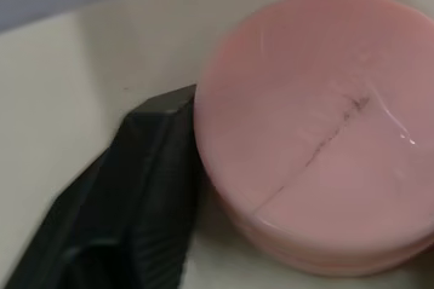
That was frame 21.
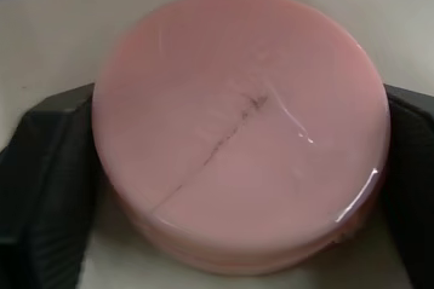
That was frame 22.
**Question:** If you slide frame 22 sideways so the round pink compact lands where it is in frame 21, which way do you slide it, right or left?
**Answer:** Right

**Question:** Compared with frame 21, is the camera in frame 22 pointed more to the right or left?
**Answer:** Right

